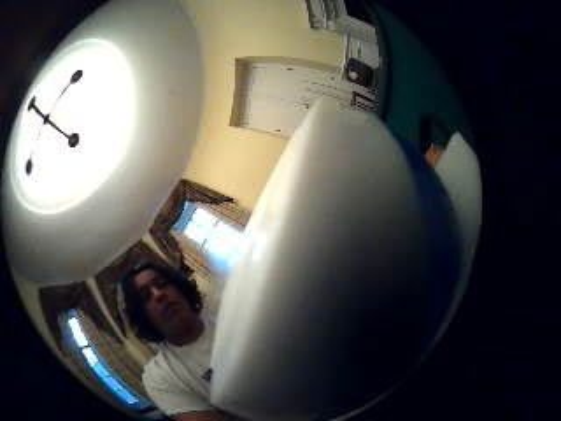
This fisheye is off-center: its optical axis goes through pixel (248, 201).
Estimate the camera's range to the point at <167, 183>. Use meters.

About 2.876 meters.

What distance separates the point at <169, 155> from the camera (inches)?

Close to 104.9 inches.

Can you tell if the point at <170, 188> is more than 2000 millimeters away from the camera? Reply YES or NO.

YES

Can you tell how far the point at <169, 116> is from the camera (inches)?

I'd say 90.4 inches.

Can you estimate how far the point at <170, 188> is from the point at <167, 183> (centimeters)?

It's about 16.9 centimeters.

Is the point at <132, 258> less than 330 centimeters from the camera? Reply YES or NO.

YES

